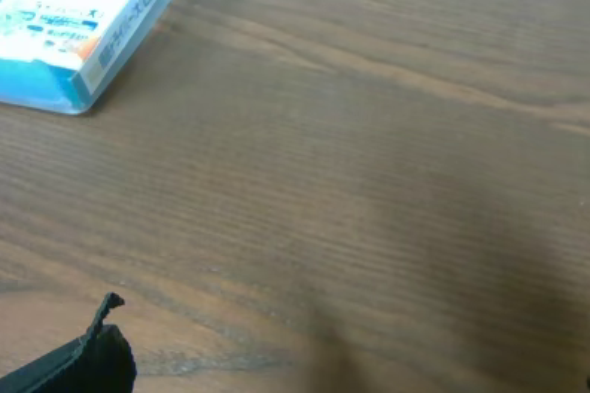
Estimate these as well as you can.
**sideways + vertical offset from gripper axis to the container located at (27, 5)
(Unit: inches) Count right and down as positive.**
(-7.7, -2.1)

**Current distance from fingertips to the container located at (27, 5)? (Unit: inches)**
12.0

